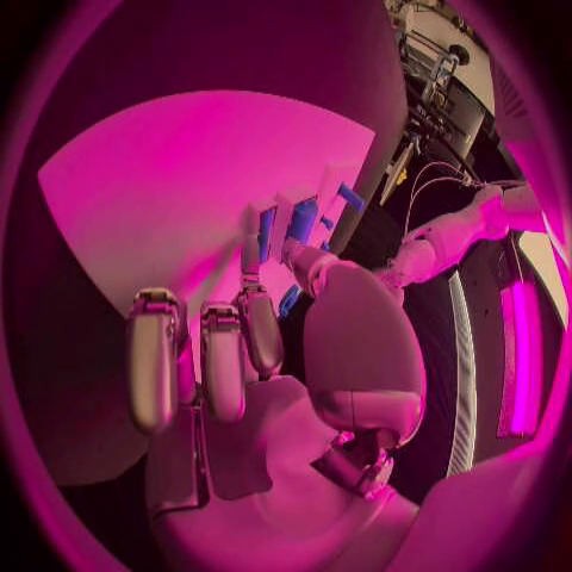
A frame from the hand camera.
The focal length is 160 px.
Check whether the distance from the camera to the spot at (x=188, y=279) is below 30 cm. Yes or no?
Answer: yes
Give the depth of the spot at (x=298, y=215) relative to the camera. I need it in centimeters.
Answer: 13.7
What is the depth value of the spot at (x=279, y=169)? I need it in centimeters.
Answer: 12.1
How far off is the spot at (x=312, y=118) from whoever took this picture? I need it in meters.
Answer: 0.109
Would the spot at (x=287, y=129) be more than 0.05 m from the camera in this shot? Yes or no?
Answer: yes
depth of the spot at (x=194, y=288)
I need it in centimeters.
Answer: 12.3
